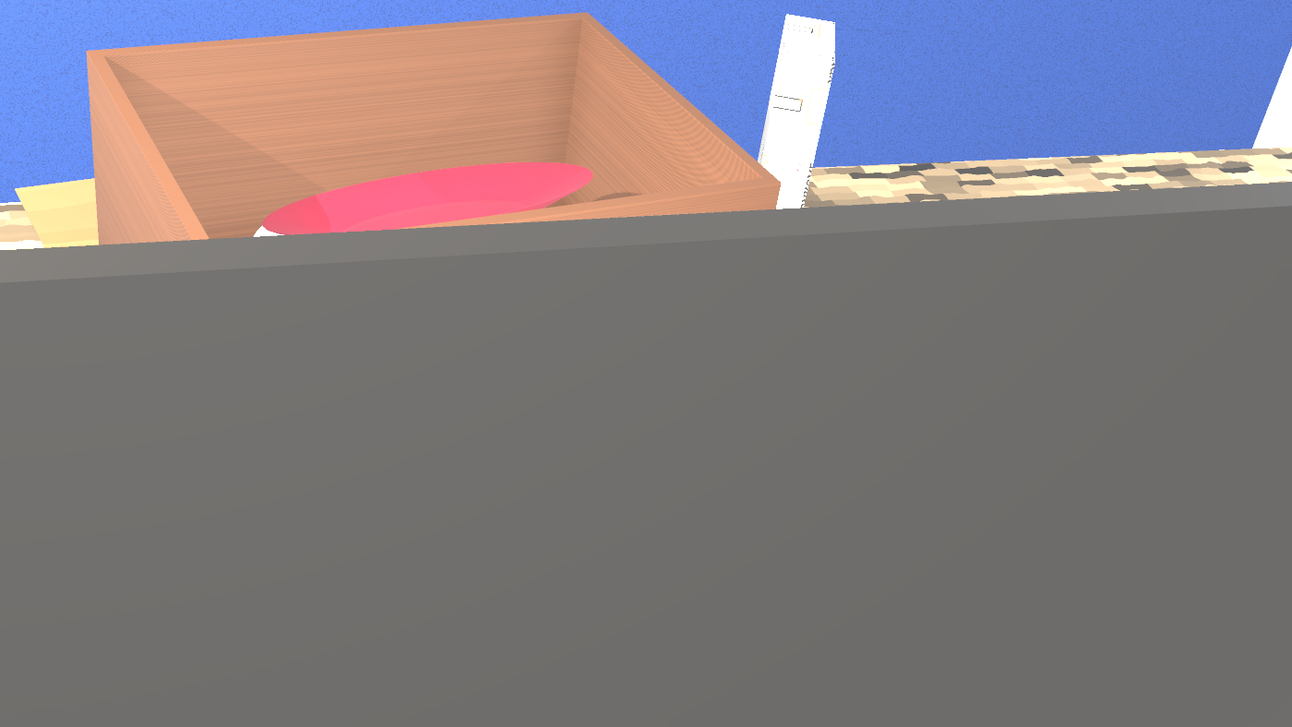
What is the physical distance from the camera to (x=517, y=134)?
1.334 m

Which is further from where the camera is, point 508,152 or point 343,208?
point 508,152

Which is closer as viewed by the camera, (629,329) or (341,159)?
(629,329)

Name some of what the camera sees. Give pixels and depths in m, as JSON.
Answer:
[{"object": "box", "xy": [797, 105], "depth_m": 1.290}]

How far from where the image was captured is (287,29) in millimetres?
1582

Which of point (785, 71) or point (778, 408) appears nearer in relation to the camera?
point (778, 408)

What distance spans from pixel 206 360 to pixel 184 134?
27.38 inches

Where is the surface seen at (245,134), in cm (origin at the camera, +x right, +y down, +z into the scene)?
(-30.5, -17.5, 121.3)

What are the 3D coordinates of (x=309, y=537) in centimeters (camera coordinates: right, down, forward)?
(-12.7, 6.6, 60.3)

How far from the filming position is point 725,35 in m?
1.755

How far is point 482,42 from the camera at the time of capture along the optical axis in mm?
1269

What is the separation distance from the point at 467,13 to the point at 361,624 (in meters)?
1.104

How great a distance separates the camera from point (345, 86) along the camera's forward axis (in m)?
1.231

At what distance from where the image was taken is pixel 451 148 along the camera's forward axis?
131.0cm

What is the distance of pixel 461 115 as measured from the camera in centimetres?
129.8

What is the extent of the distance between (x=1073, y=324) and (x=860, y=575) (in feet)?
0.489

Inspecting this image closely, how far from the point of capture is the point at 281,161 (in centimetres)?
124.1

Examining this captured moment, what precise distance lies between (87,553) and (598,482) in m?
0.194
